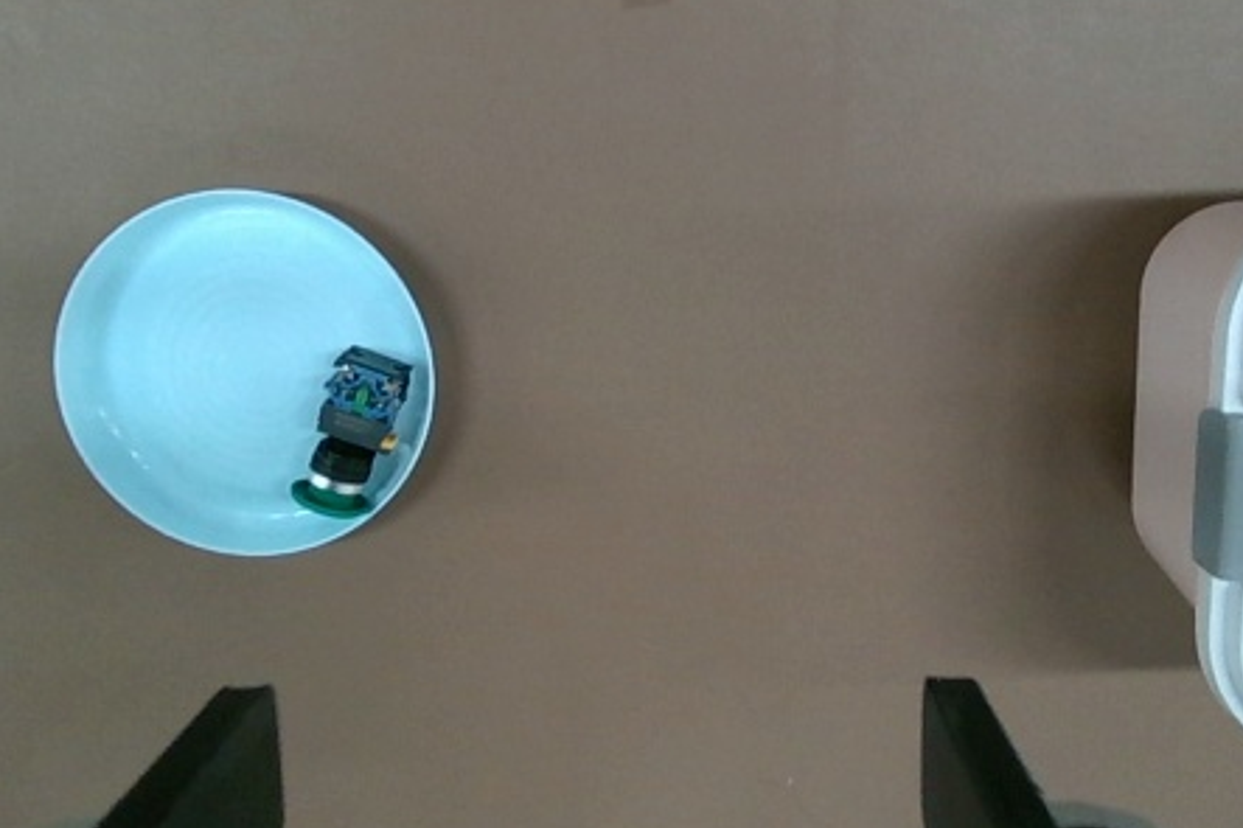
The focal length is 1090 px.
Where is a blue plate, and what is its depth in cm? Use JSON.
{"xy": [203, 326], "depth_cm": 54.0}
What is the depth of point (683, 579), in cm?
57.0
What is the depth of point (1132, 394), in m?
0.56
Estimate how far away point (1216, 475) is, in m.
0.40
